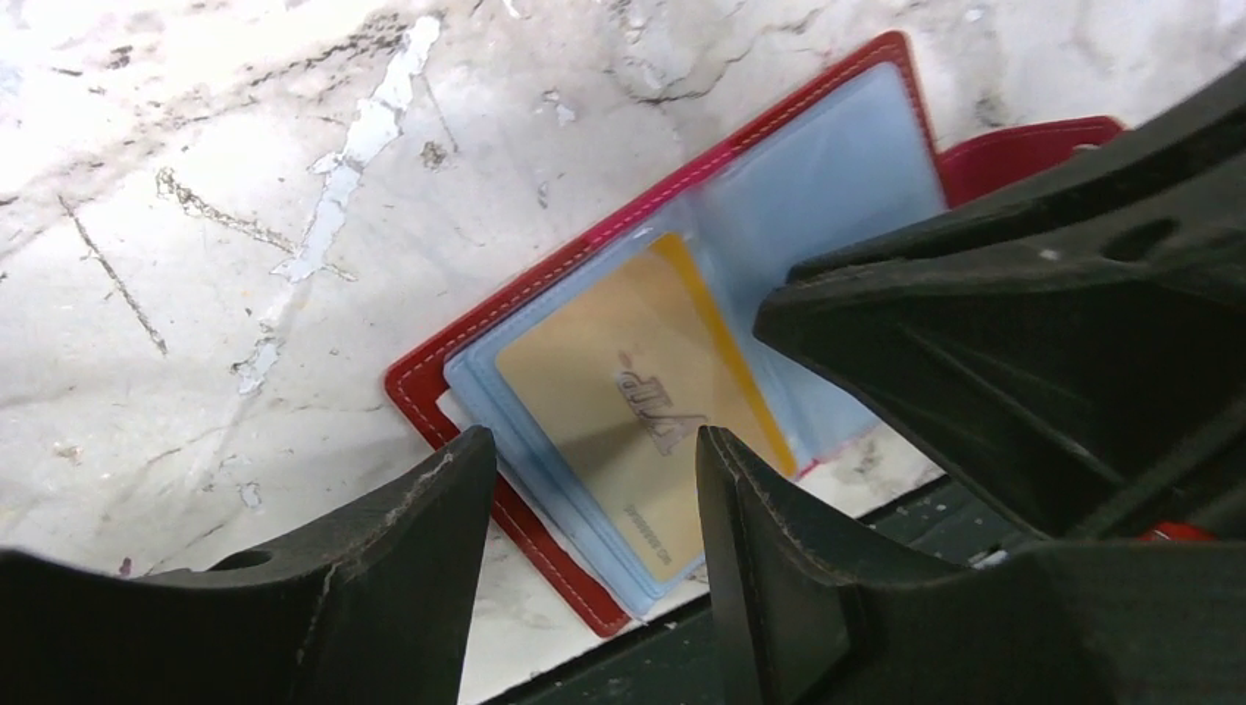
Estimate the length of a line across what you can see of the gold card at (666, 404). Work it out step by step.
True span ≈ 5.5 cm
Edges: (575, 473), (738, 351)
Span in the image = √((738 - 575)² + (473 - 351)²) = 204 px
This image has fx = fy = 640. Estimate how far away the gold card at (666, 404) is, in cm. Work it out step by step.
Depth = focal length × true span / span in the image = 640 × 5.5 / 204 = 17.3 cm
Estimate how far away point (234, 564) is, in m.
0.072
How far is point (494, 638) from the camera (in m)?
0.177
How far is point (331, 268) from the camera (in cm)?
13.4
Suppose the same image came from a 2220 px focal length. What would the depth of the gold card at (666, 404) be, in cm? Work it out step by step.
Depth = focal length × true span / span in the image = 2220 × 5.5 / 204 = 59.9 cm
